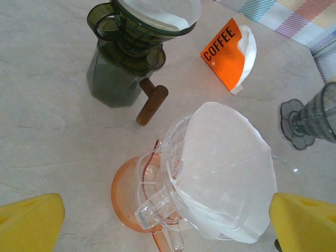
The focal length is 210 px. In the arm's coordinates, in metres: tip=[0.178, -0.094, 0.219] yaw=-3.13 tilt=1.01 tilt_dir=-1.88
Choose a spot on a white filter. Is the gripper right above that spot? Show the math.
White filter: at (226, 168)
Where the gripper would land: (91, 223)
Gap right in the picture ~ 0.092 m
Gap up in the picture ~ 0.043 m
Picture right, in the arm's axes = (cos(yaw), sin(yaw)) = (cos(-3.13), sin(-3.13)) = (-1.000, -0.012)
Picture up, in the arm's axes = (-sin(yaw), cos(yaw)) = (0.012, -1.000)
Move = gap right * picture right + gap up * picture up = 0.092 * (-1.000, -0.012) + 0.043 * (0.012, -1.000) = (-0.091, -0.044) m
Goal = tip + move = (0.178, -0.094) + (-0.091, -0.044) = (0.087, -0.138) m
Length of the move = sqrt((-0.091)**2 + (-0.044)**2) = 0.101 m
Lined up (within 0.02 m)? 0.101 >= 0.02, so no
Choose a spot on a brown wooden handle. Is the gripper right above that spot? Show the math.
Brown wooden handle: at (153, 102)
Where the gripper would land: (91, 223)
Gap right in the picture ~ 0.047 m
Gap up in the picture ~ 0.147 m
Picture right, in the arm's axes = (cos(yaw), sin(yaw)) = (cos(-3.13), sin(-3.13)) = (-1.000, -0.012)
Picture up, in the arm's axes = (-sin(yaw), cos(yaw)) = (0.012, -1.000)
Move = gap right * picture right + gap up * picture up = 0.047 * (-1.000, -0.012) + 0.147 * (0.012, -1.000) = (-0.045, -0.148) m
Goal = tip + move = (0.178, -0.094) + (-0.045, -0.148) = (0.133, -0.242) m
Length of the move = sqrt((-0.045)**2 + (-0.148)**2) = 0.155 m
Lined up (within 0.02 m)? 0.155 >= 0.02, so no
